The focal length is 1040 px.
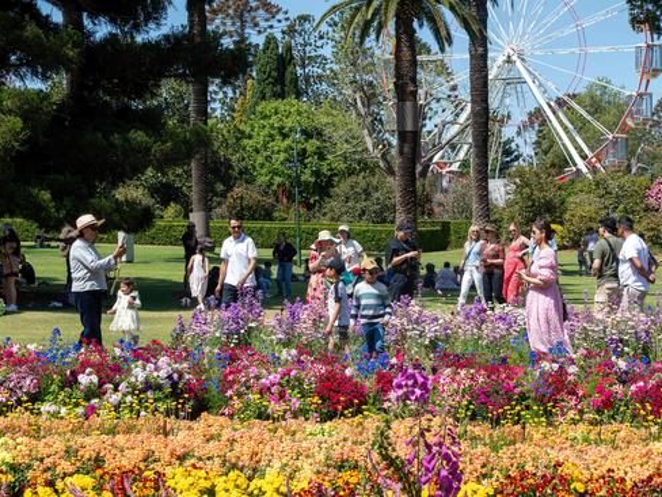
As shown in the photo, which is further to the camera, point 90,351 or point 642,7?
point 642,7

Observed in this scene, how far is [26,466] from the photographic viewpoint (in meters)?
5.91

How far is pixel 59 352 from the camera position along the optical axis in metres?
8.90

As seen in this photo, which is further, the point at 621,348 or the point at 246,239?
the point at 246,239

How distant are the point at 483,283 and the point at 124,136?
760 centimetres

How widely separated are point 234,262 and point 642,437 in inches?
265

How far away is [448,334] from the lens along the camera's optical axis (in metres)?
10.8

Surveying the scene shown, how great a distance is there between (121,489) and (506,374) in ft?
11.9

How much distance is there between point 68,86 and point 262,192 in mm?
38167

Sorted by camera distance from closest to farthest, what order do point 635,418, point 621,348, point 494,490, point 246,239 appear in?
point 494,490
point 635,418
point 621,348
point 246,239

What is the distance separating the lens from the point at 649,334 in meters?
10.4

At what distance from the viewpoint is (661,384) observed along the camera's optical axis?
7853 millimetres

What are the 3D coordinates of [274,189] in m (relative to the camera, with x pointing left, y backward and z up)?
(3.25, -60.13, 3.41)

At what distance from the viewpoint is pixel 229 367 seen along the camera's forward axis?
858 centimetres

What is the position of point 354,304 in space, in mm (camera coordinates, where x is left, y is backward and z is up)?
(-241, -10545, -570)

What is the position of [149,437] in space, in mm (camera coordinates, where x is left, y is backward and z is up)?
(1118, -6438, -1168)

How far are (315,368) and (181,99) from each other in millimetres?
54183

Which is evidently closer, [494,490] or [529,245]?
[494,490]

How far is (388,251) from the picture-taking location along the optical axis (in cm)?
1301

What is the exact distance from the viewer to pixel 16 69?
19.4m

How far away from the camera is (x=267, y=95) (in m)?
64.4

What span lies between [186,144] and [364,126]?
35923 mm

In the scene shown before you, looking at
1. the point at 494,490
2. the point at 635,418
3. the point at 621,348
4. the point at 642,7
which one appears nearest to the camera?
the point at 494,490
